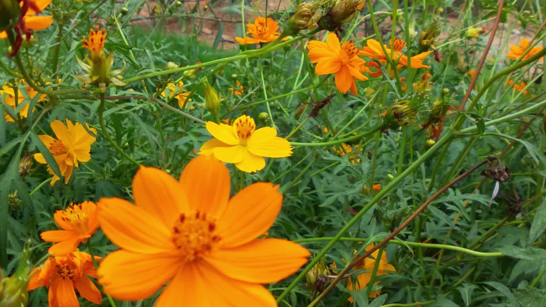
> What width must the gripper clear to close on the large orange flower at pixel x=196, y=239 in mm? Tell me briefly.
roughly 58 mm
> Okay, and how long is the orange flower petal at pixel x=260, y=260 in mm? Tell me briefly.
28 mm or so.
> 30 mm of clearance, enough for the flower center disc at pixel x=195, y=235? Reply YES or NO.
YES
> I want to know how far the orange flower petal at pixel x=260, y=260 is from the camera. Report lengths in mm. Tell me briefly.
It's about 178 mm away.
